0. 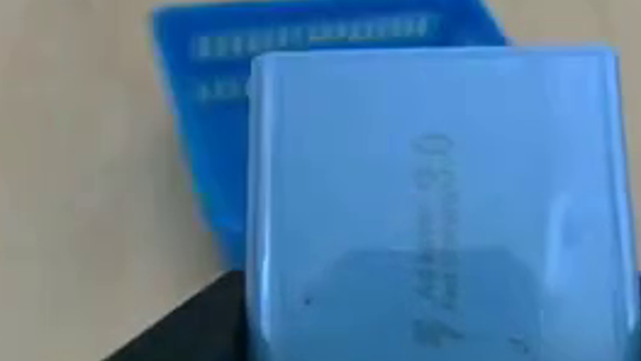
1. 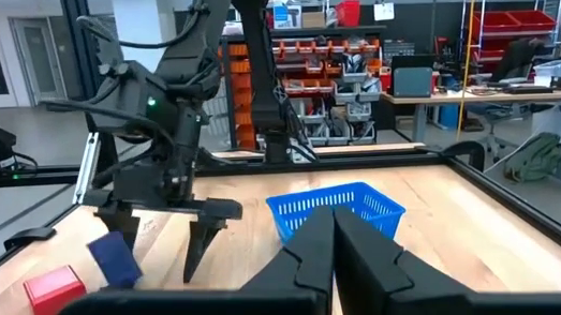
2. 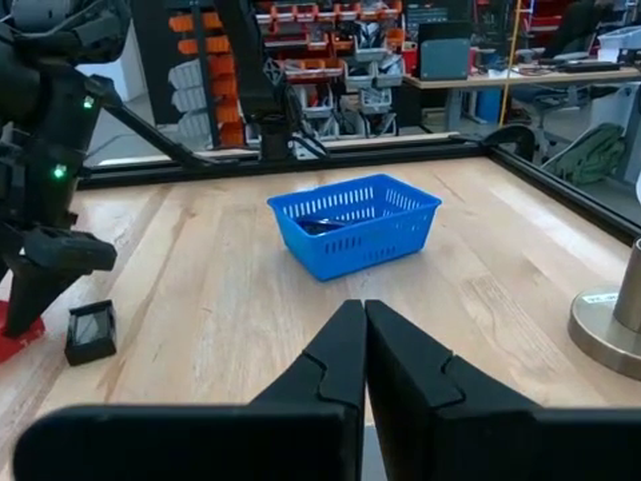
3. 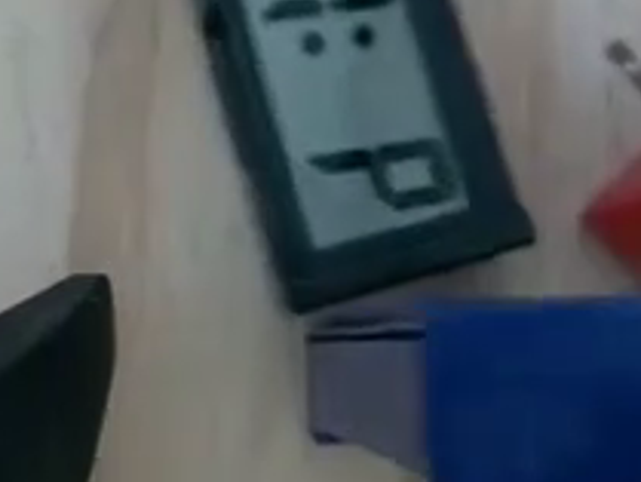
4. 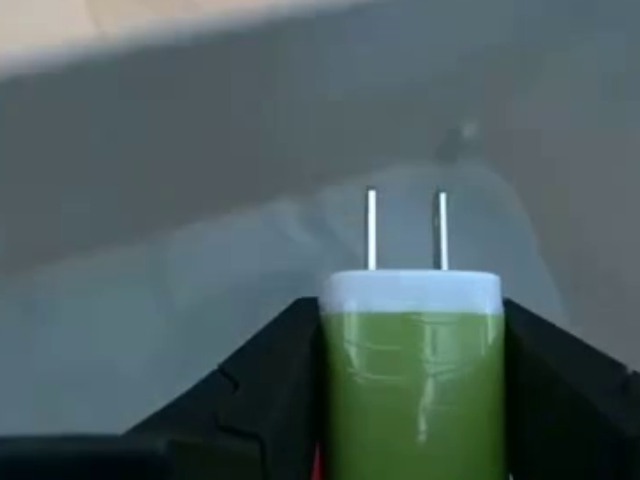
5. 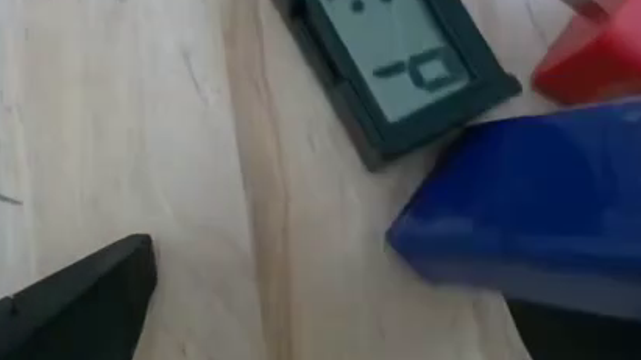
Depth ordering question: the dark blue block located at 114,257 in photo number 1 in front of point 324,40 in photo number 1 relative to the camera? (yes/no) yes
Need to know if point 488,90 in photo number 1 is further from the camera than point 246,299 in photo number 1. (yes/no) yes
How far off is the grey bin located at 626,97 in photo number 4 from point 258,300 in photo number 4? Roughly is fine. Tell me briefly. My estimate is 4 inches.
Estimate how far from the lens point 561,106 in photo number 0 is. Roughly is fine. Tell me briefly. Its depth is about 3 inches.
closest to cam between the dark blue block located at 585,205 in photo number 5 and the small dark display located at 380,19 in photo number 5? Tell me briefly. Should be the dark blue block.
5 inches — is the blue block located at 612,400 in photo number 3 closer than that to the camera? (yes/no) yes
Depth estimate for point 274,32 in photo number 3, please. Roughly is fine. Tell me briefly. Maybe 5 inches.
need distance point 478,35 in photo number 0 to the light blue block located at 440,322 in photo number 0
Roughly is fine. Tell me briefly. I get 12 inches.
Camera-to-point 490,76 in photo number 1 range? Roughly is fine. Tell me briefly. The depth is 113 inches.
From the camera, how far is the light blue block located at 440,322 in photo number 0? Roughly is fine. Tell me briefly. The light blue block located at 440,322 in photo number 0 sits about 3 inches away.
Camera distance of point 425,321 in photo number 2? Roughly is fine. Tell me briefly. Close to 14 inches.
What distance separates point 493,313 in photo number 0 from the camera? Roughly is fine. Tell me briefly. That's 3 inches.
